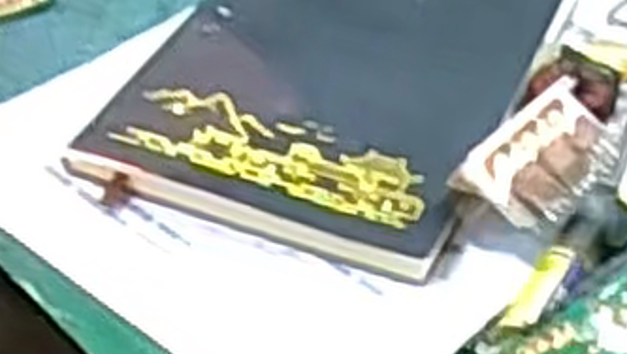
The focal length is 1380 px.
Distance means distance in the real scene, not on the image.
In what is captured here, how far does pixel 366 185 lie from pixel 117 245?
9.2 centimetres

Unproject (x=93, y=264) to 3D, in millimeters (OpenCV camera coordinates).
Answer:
(-77, 31, 485)

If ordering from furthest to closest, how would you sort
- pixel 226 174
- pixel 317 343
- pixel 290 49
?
pixel 290 49 > pixel 226 174 > pixel 317 343

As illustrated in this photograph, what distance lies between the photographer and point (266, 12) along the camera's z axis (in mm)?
588

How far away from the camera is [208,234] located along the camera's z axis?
1.625ft

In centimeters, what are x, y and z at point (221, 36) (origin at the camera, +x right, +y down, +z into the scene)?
(-3.8, -5.8, 57.2)

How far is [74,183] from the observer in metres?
0.512

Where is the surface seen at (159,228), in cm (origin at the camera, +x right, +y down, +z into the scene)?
(-5.6, 1.9, 49.8)

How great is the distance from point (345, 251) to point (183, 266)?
57 mm

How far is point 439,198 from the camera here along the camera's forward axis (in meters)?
0.497

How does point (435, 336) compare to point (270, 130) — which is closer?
point (435, 336)

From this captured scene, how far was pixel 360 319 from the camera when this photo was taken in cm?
46.8

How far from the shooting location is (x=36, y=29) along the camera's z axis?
1.951 feet

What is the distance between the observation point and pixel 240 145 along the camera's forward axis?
1.687 feet

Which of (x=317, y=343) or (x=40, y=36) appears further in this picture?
(x=40, y=36)

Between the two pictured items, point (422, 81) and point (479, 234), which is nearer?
point (479, 234)

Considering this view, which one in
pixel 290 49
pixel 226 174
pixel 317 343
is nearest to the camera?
pixel 317 343

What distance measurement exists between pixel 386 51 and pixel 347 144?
0.061 m

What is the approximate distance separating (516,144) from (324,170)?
2.78 inches

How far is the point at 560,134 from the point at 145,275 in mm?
157

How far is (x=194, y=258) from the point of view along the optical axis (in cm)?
48.8

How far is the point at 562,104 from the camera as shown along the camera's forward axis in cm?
51.0

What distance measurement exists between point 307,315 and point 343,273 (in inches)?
0.87
